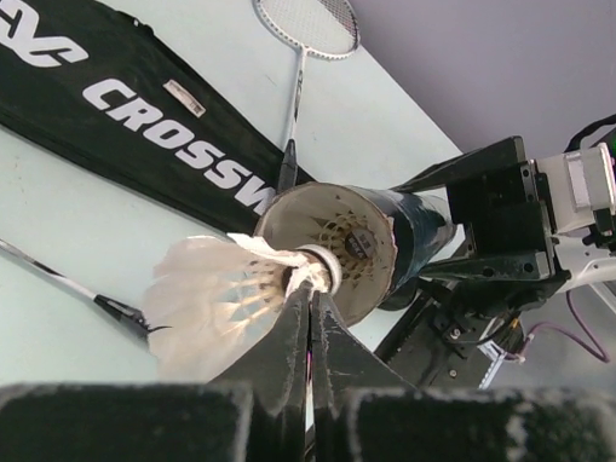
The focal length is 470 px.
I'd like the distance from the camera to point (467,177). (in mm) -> 391
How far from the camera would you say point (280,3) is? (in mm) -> 834
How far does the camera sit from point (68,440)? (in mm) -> 32
